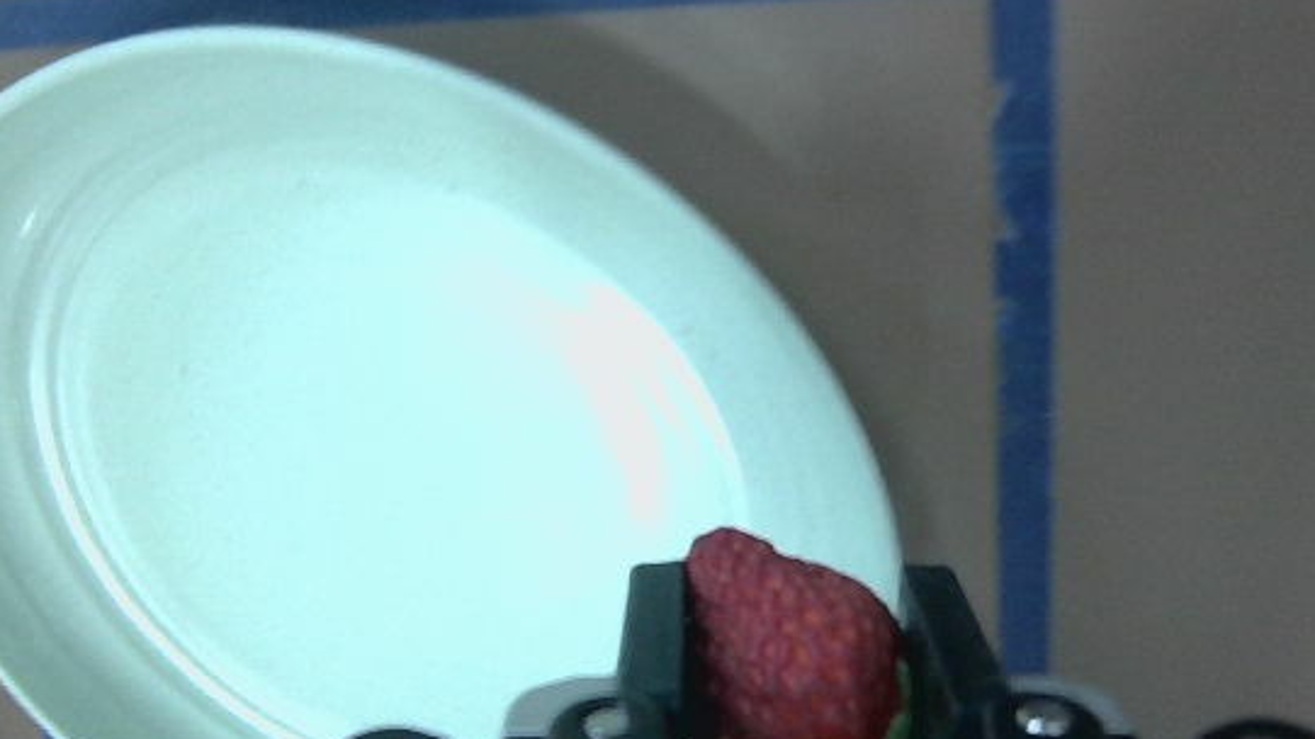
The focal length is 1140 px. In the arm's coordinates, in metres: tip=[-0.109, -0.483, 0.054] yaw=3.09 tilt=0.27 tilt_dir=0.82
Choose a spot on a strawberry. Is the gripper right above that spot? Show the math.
Strawberry: at (796, 686)
Spot straight below the gripper: (796, 636)
Error right in the picture ≈ 0.003 m
Error up in the picture ≈ 0.011 m, after correcting for the viewing angle (in raw pixels, the point is below the landing spot)
Picture right, in the arm's axes = (cos(yaw), sin(yaw)) = (cos(3.09), sin(3.09)) = (-0.999, 0.052)
Picture up, in the arm's axes = (-sin(yaw), cos(yaw)) = (-0.052, -0.999)
Move = error right × picture right + error up × picture up = 0.003 × (-0.999, 0.052) + 0.011 × (-0.052, -0.999) = (-0.004, -0.011) m
Target = tip + move = (-0.109, -0.483) + (-0.004, -0.011) = (-0.113, -0.494) m
Length of the move = √((-0.004)² + (-0.011)²) = 0.012 m
Lined up (within 0.02 m)? 0.012 < 0.02, so yes
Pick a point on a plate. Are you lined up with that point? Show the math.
Plate: at (331, 370)
Spot straight below the gripper: (796, 636)
Error right in the picture ≈ -0.097 m
Error up in the picture ≈ 0.011 m
Picture right, in the arm's axes = (cos(yaw), sin(yaw)) = (cos(3.09), sin(3.09)) = (-0.999, 0.052)
Picture up, in the arm's axes = (-sin(yaw), cos(yaw)) = (-0.052, -0.999)
Move = error right × picture right + error up × picture up = -0.097 × (-0.999, 0.052) + 0.011 × (-0.052, -0.999) = (0.096, -0.016) m
Target = tip + move = (-0.109, -0.483) + (0.096, -0.016) = (-0.013, -0.499) m
Length of the move = √(0.096² + (-0.016)²) = 0.097 m
Lined up (within 0.02 m)? 0.097 ≥ 0.02, so no
